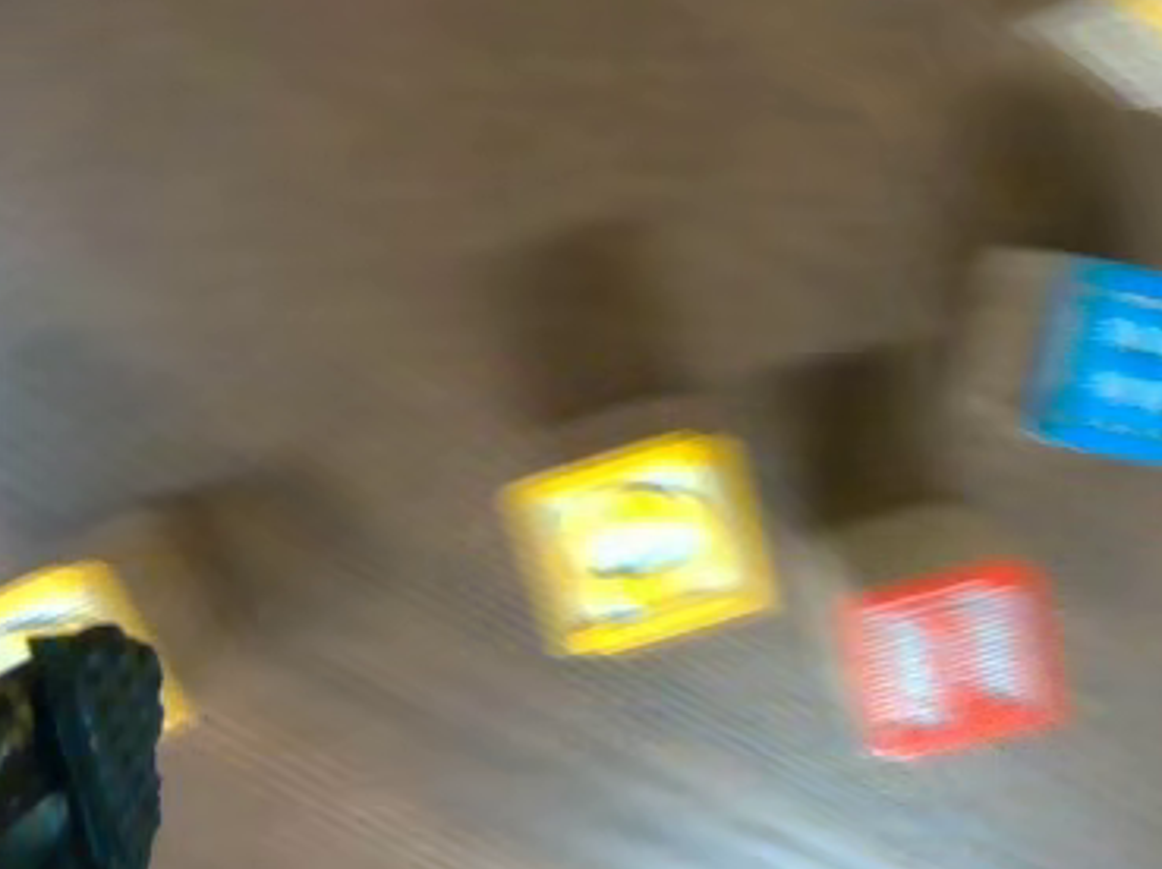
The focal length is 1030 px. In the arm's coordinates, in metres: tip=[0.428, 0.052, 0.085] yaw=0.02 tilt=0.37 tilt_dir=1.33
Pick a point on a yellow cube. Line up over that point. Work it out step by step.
Yellow cube: at (637, 533)
Spot straight below the gripper: (610, 480)
Gap right in the picture ≈ 0.005 m
Gap up in the picture ≈ -0.009 m
Picture right, in the arm's axes = (cos(yaw), sin(yaw)) = (cos(0.02), sin(0.02)) = (1.000, 0.020)
Picture up, in the arm's axes = (-sin(yaw), cos(yaw)) = (-0.020, 1.000)
Move = gap right · picture right + gap up · picture up = 0.005 · (1.000, 0.020) + (-0.009) · (-0.020, 1.000) = (0.005, -0.009) m
Goal = tip + move = (0.428, 0.052) + (0.005, -0.009) = (0.433, 0.043) m
Distance to move = √(0.005² + (-0.009)²) = 0.010 m
Lined up before the move (within 0.02 m)? 0.010 < 0.02, so yes
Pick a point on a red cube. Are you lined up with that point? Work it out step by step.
Red cube: at (946, 656)
Spot straight below the gripper: (610, 480)
Gap right in the picture ≈ 0.056 m
Gap up in the picture ≈ -0.030 m
Picture right, in the arm's axes = (cos(yaw), sin(yaw)) = (cos(0.02), sin(0.02)) = (1.000, 0.020)
Picture up, in the arm's axes = (-sin(yaw), cos(yaw)) = (-0.020, 1.000)
Move = gap right · picture right + gap up · picture up = 0.056 · (1.000, 0.020) + (-0.030) · (-0.020, 1.000) = (0.057, -0.029) m
Goal = tip + move = (0.428, 0.052) + (0.057, -0.029) = (0.485, 0.023) m
Distance to move = √(0.057² + (-0.029)²) = 0.064 m
Lined up (within 0.02 m)? 0.064 ≥ 0.02, so no
